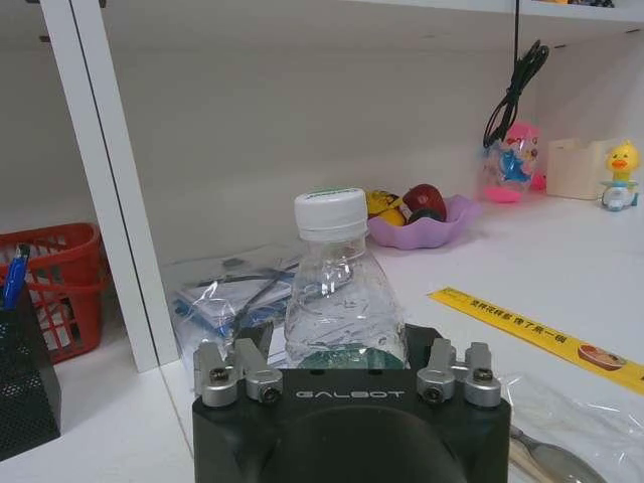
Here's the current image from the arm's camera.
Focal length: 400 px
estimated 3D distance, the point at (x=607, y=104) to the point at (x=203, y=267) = 904mm
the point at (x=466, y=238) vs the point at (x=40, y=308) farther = the point at (x=466, y=238)
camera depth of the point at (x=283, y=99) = 637mm
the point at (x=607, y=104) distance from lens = 844mm
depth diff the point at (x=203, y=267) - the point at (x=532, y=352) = 237mm
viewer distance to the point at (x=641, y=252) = 535mm
